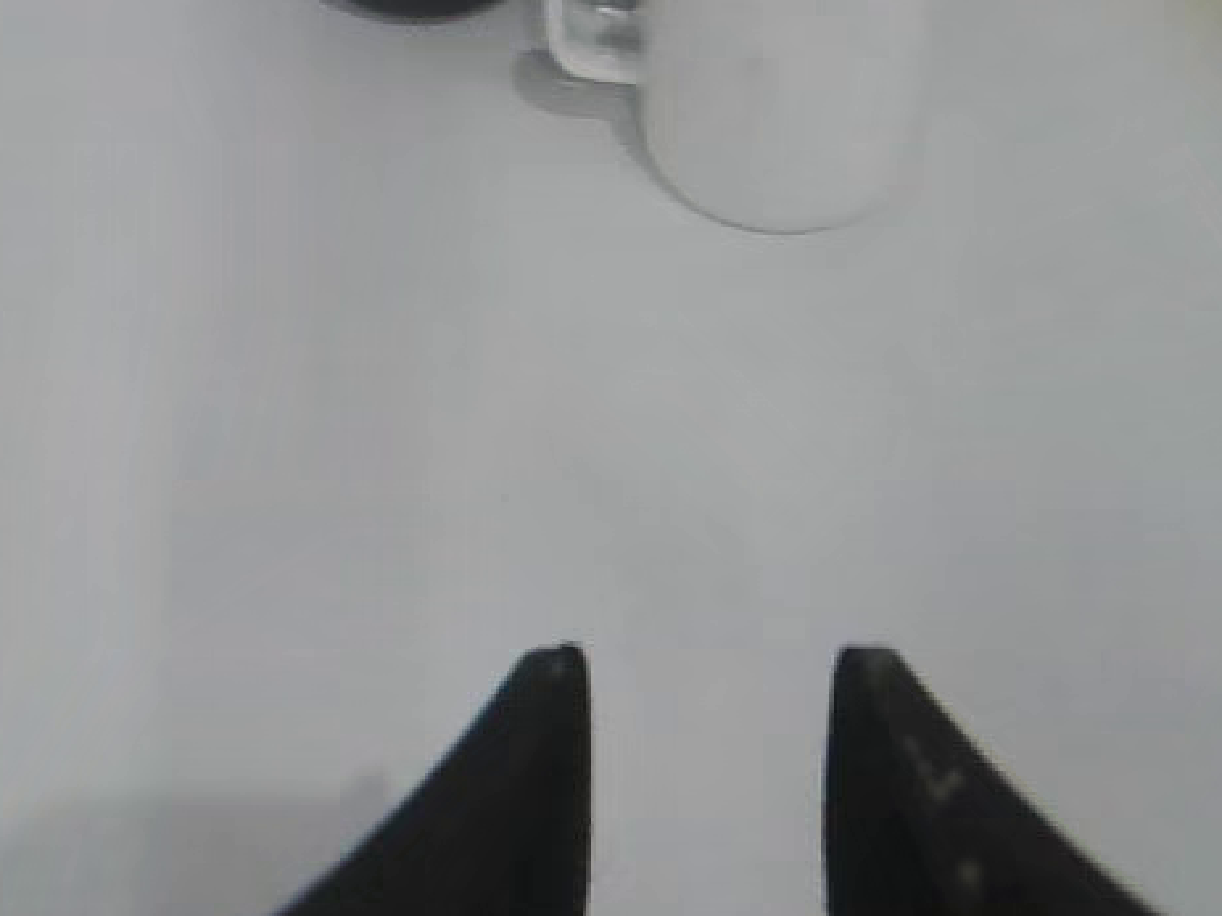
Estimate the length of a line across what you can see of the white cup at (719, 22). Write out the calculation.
Real size ≈ 11.4 cm
Edges: (547, 10), (926, 38)
Apparent size = √((926 − 547)² + (38 − 10)²) = 380 px
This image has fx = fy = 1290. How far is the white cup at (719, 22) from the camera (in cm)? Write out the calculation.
Distance from the camera = focal length × real size ÷ apparent size = 1290 × 11.4 ÷ 380 = 38.7 cm
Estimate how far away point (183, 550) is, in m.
0.323
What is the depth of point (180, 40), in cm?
44.9
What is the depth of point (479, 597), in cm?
31.7
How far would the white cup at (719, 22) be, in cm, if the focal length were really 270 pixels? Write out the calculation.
Distance from the camera = focal length × real size ÷ apparent size = 270 × 11.4 ÷ 380 = 8.1 cm
